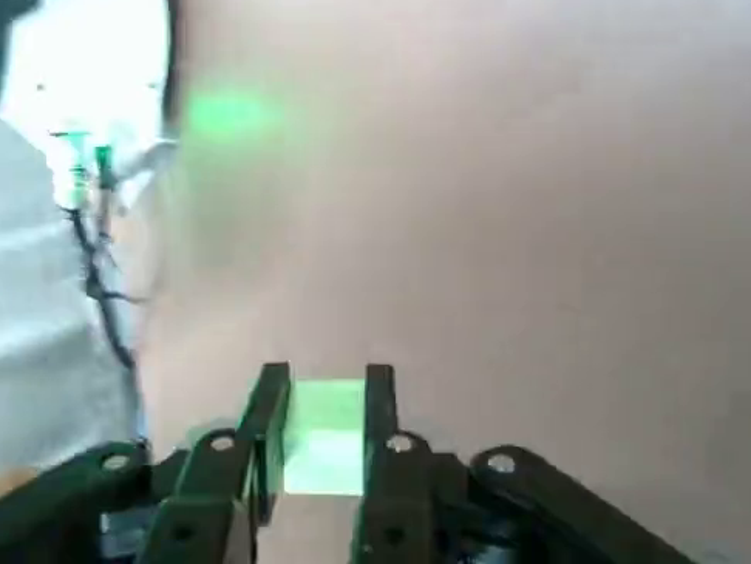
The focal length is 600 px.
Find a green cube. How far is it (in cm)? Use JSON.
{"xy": [325, 444], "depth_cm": 13.4}
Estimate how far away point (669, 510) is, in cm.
18.2
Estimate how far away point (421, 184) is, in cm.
26.0
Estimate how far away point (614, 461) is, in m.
0.196
